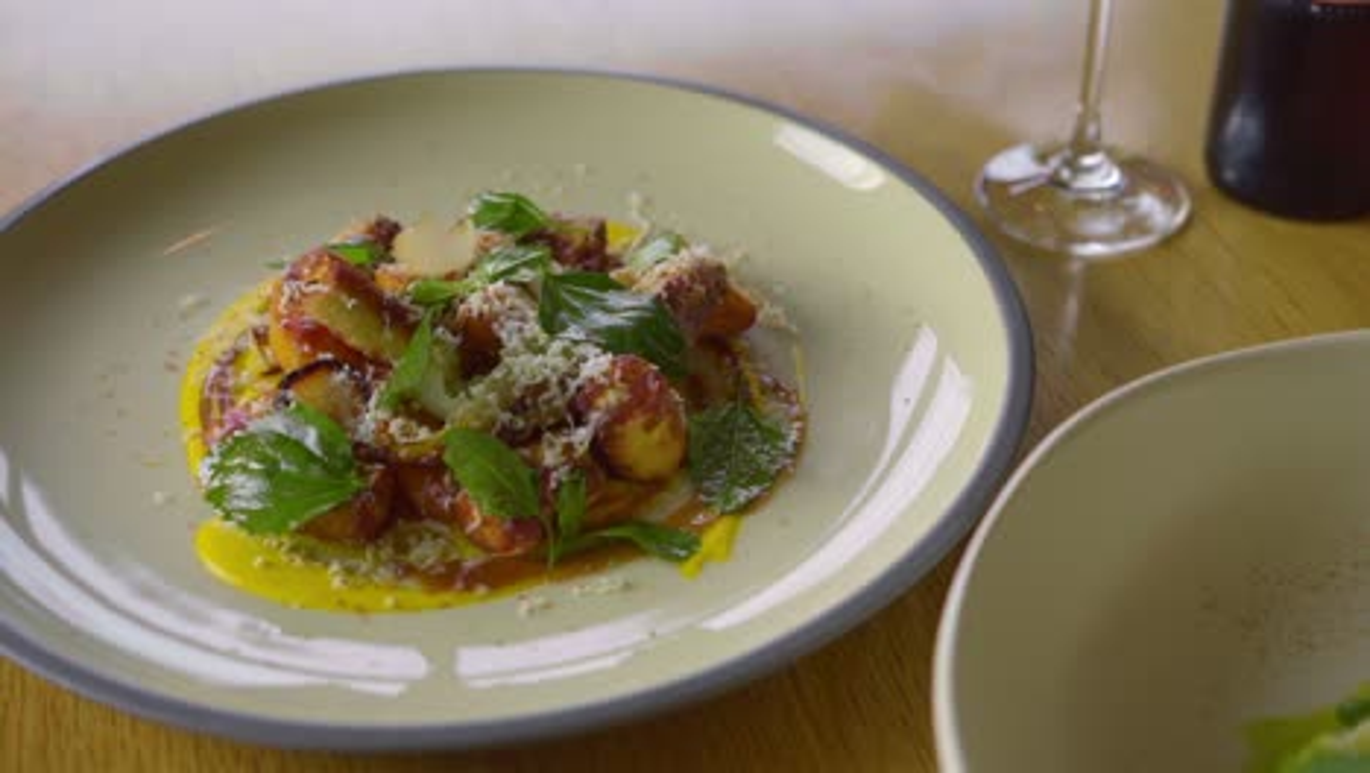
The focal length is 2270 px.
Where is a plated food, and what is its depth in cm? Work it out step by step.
Pixel: (481, 411)
Edge pixels: (188, 446), (791, 382)
Span in the image = √((791 - 188)² + (446 - 382)²) = 606 px
Real span ≈ 15.8 cm
Depth = focal length · real span / span in the image = 2270 · 15.8 / 606 = 59.2 cm
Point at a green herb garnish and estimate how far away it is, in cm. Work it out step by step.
Pixel: (282, 472)
Edge pixels: (206, 493), (349, 452)
Span in the image = √((349 - 206)² + (493 - 452)²) = 149 px
Real span ≈ 3.7 cm
Depth = focal length · real span / span in the image = 2270 · 3.7 / 149 = 56.4 cm
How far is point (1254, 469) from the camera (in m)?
0.500
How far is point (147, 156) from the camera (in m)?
0.720
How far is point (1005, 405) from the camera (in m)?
0.573
